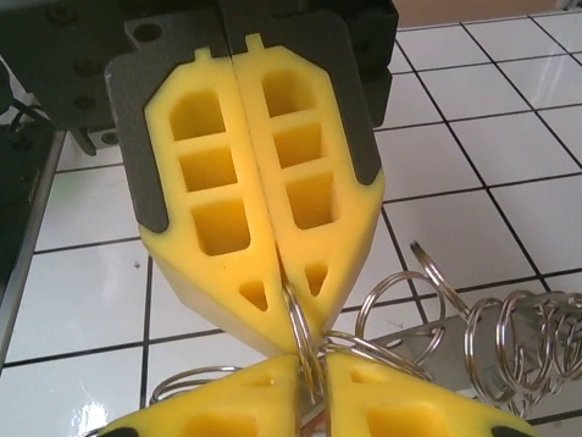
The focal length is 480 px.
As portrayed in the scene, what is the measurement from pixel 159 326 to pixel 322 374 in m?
0.291

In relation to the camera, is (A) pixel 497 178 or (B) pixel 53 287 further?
(A) pixel 497 178

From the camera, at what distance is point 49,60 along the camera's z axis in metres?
0.114

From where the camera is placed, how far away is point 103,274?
39.0 centimetres

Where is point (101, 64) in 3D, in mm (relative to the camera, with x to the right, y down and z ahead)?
(-47, -38, 119)

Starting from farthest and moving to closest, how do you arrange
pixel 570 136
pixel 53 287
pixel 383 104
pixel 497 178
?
pixel 570 136 > pixel 497 178 > pixel 53 287 > pixel 383 104

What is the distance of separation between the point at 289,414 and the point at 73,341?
12.93 inches

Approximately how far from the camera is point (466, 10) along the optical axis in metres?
0.711

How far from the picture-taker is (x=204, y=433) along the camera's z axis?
0.073 metres

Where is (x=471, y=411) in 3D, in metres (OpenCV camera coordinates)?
(0.025, 0.027, 0.067)

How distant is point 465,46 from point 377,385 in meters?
0.616

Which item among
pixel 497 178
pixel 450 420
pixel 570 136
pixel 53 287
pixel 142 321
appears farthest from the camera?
pixel 570 136

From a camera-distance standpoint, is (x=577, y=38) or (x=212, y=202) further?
(x=577, y=38)

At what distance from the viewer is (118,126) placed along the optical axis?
9.7 cm

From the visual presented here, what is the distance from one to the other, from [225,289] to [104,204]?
0.383 meters

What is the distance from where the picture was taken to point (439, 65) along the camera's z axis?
573mm

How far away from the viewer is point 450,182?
0.441m

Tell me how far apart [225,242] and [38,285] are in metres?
0.341

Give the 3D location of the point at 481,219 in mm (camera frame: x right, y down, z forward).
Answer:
(164, 0, 411)

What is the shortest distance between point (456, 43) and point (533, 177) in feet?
0.821

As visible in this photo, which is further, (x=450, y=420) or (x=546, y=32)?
(x=546, y=32)

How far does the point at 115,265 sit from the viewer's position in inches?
15.57

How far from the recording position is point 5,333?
14.15 inches
